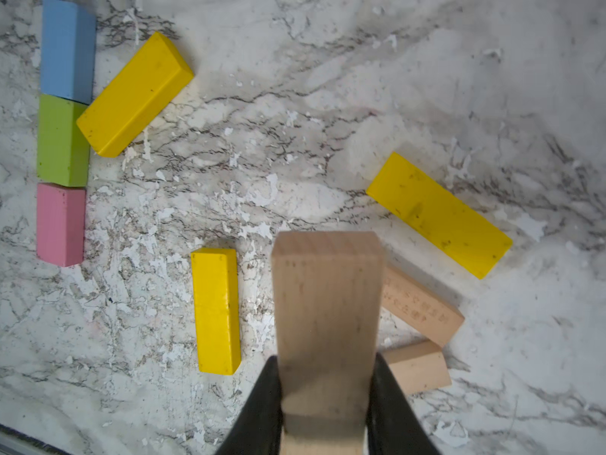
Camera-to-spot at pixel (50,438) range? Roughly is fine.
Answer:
Roughly 28 cm from the viewpoint.
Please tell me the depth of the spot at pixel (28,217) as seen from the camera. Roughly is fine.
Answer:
24 cm or so.
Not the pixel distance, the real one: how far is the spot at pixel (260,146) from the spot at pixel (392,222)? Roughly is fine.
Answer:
Around 11 cm, point to point.
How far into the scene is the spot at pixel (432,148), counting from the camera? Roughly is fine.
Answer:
Estimated at 16 cm.
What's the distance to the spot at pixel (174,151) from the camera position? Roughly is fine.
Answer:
Maybe 20 cm.
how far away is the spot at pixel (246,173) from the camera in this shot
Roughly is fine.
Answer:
Looks like 19 cm.
